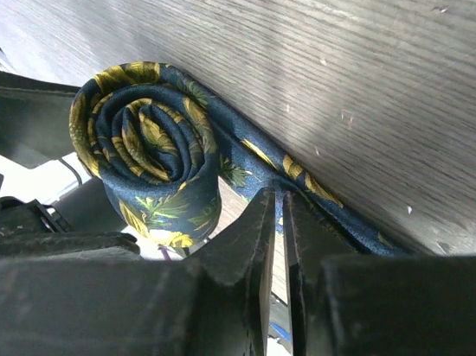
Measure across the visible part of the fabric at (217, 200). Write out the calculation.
Actual size ≈ 5.7 cm
Edges: (180, 246), (269, 137)
Apparent size = √((269 − 180)² + (246 − 137)²) = 141 px
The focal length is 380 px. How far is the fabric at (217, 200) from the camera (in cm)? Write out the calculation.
Depth = focal length × actual size ÷ apparent size = 380 × 5.7 ÷ 141 = 15.4 cm
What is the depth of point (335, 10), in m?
0.086
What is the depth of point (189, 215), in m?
0.141
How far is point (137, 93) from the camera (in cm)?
14.8
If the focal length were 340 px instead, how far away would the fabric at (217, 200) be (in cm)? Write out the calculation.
Depth = focal length × actual size ÷ apparent size = 340 × 5.7 ÷ 141 = 13.7 cm
